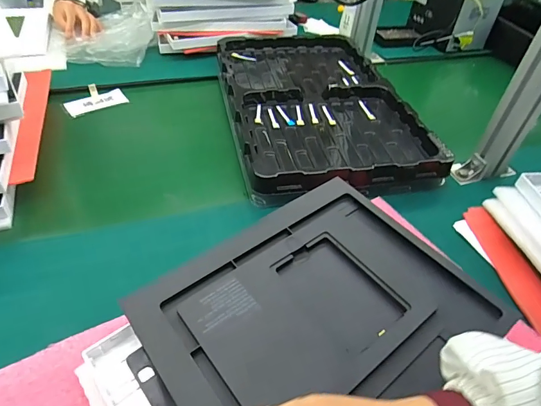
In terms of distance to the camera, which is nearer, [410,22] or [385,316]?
[385,316]

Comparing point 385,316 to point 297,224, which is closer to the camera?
point 385,316

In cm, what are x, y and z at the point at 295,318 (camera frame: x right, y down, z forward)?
(2.4, 10.7, 35.3)

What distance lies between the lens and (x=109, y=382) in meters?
0.318

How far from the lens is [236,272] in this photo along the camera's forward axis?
1.242 ft

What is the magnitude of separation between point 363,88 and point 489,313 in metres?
0.485

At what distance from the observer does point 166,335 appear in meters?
0.333

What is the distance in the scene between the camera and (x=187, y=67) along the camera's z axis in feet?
2.638

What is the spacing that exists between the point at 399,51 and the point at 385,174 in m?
0.502

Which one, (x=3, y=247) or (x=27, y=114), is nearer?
(x=3, y=247)

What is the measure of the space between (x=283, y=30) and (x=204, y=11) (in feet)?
0.590

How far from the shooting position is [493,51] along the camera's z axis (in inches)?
40.01

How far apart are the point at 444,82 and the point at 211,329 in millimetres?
990

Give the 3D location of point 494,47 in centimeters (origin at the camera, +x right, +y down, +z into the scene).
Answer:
(60.1, -41.8, 101.7)

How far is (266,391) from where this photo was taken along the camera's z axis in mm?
304

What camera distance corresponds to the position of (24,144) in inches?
21.54

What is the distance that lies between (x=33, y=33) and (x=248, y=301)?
32.08 inches

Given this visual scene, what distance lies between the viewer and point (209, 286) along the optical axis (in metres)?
0.368

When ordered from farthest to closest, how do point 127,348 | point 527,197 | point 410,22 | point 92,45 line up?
point 410,22
point 92,45
point 527,197
point 127,348

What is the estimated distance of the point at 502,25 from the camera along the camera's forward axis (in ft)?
3.209

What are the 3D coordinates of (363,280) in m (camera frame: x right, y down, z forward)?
(0.096, 0.079, 0.387)

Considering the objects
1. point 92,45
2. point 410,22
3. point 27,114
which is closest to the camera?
point 27,114
